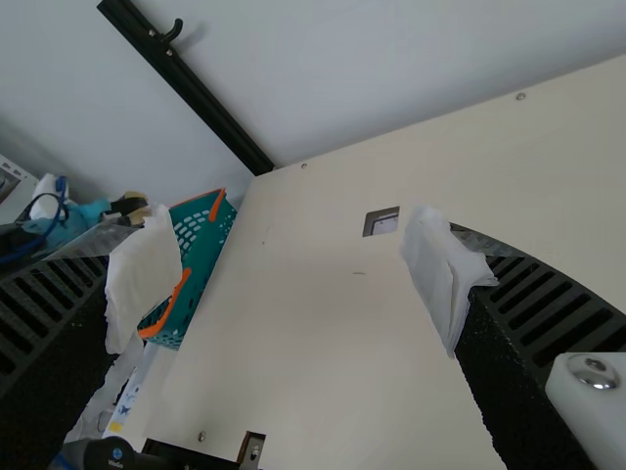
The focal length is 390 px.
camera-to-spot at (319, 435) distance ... 0.478 metres
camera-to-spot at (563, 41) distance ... 0.597 metres
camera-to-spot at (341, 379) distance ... 0.506 metres
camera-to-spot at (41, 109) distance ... 1.027 metres
